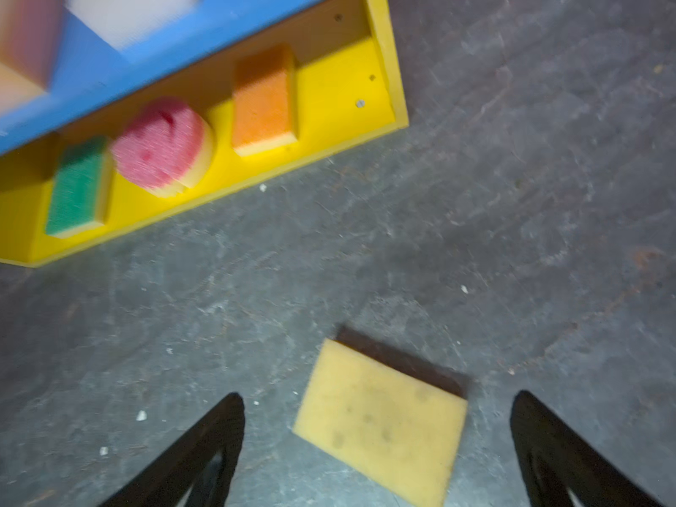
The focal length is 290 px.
Input: Suppose a leash fixed at the camera lets a toy go as far as the yellow sponge at (377,418) at most. Could the toy get to the green sponge at (78,203)?
Output: no
Input: If this photo were flipped left-to-right, on which side would the green sponge at (78,203) appear, right or left?
Output: right
Input: Which way does the green sponge at (78,203) slide in the picture if it's pulled away from the yellow sponge at (377,418), left or right?
Output: left
Input: Suppose a lens blur is added that grows stronger with distance from the camera. Which of the orange sponge at (264,115) or the yellow sponge at (377,418) would be less blurred?
Output: the yellow sponge
Input: If I put my fingers on the left side of the yellow sponge at (377,418), from the camera's view, are they between the yellow sponge at (377,418) and the orange sponge at (264,115)?
Output: yes
